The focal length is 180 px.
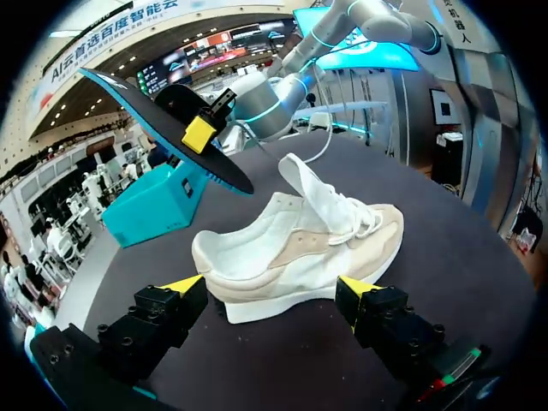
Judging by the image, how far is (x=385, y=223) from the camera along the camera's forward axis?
0.640 ft

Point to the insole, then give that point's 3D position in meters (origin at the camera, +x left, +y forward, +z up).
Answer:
(163,119), at (0.104, 0.136, 0.087)

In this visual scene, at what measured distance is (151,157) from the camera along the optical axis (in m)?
2.077

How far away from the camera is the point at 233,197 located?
0.518 metres

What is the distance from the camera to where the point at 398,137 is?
4.886ft

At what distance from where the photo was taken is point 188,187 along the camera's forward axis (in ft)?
1.655

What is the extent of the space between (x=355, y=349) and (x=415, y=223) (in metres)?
0.240

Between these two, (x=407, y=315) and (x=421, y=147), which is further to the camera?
(x=421, y=147)

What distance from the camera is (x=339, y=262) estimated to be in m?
0.179

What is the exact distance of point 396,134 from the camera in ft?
4.934

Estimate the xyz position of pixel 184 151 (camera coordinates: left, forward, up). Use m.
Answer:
(0.071, 0.130, 0.048)

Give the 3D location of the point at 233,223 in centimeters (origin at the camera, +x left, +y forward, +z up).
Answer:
(8.8, 40.4, -3.2)

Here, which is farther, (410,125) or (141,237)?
(410,125)

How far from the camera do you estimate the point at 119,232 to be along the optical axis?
0.415m

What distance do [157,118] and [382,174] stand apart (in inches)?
19.26

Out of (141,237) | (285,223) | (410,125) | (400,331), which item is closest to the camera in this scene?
(400,331)

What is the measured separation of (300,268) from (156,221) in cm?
43.1

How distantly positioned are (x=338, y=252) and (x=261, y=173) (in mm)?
483
